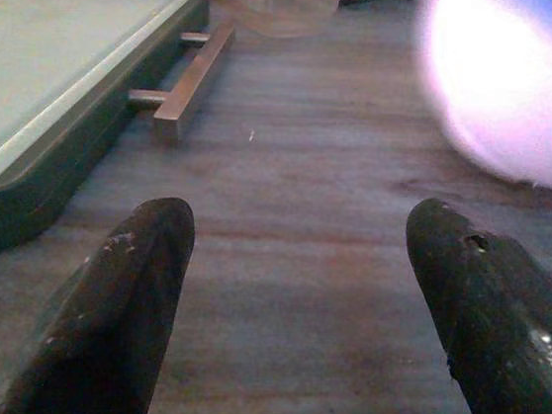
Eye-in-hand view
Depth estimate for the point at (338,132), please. Around 19.9cm.
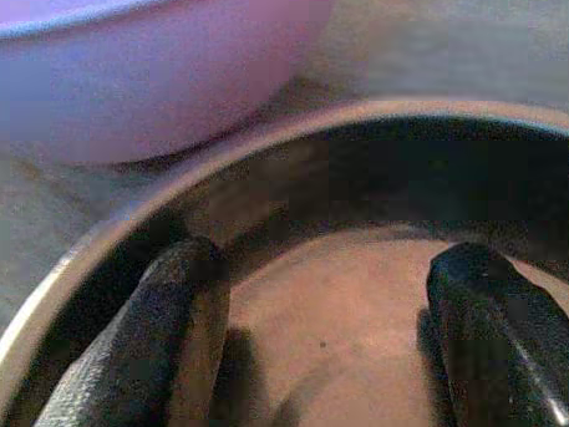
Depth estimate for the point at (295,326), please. Around 10.9cm.
